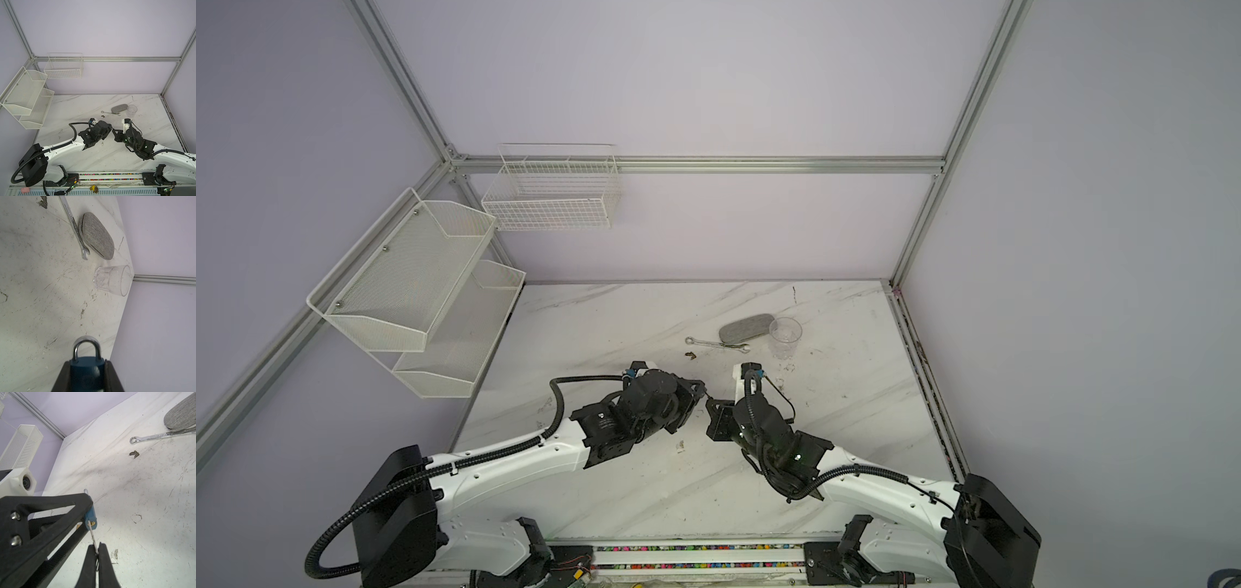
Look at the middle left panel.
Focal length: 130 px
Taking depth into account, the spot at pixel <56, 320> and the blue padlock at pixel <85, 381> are 0.210 metres apart.
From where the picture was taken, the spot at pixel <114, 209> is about 0.449 metres away.
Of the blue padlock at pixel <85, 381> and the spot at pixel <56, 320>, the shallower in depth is the blue padlock at pixel <85, 381>.
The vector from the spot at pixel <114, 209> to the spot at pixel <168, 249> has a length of 0.293 metres.
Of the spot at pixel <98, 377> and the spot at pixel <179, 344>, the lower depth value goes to the spot at pixel <98, 377>.
